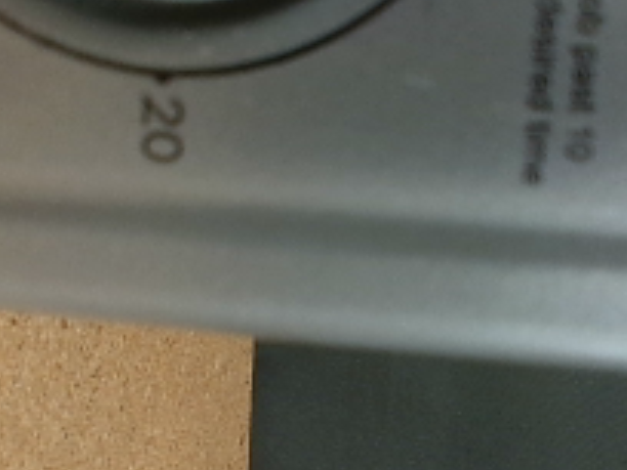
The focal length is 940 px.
Distance to the point at (545, 462) exceeds distance to the point at (121, 130) by how much (m)? Return JSON.
Answer:
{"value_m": 0.355}
Quick one: depth of the point at (219, 456) (m)? Return JSON.
Answer:
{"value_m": 0.420}
Any idea how far the point at (118, 345) is from the point at (318, 336) (m)? Return JSON.
Answer:
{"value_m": 0.262}
Find the distance between the point at (563, 465) and the camera. (Unit: m) Return JSON.
Answer:
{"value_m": 0.414}
Now find how far the point at (545, 462) is from the point at (219, 456). (Unit: m) Return JSON.
Answer:
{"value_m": 0.145}
Guess how far the point at (533, 339) is from the lens. (Unit: m) Return JSON.
Answer:
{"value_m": 0.059}
If I'm looking through this camera, how far away is the point at (118, 345) (m)? Return JSON.
Answer:
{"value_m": 0.313}
